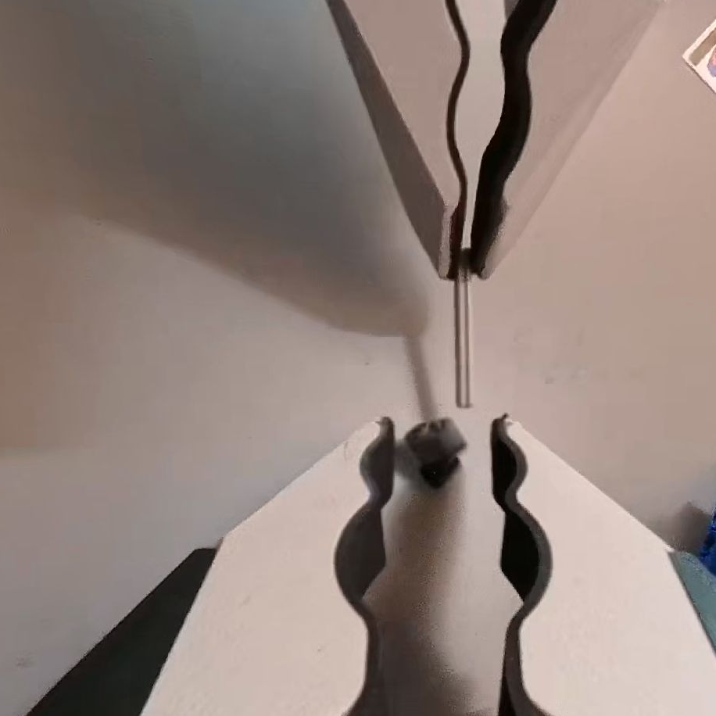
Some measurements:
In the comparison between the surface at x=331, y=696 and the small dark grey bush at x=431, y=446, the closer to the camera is the surface at x=331, y=696.
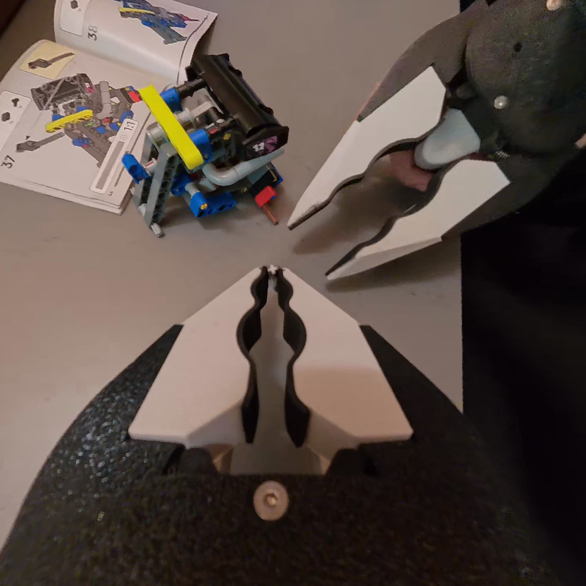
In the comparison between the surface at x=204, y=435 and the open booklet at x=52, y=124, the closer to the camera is the surface at x=204, y=435.
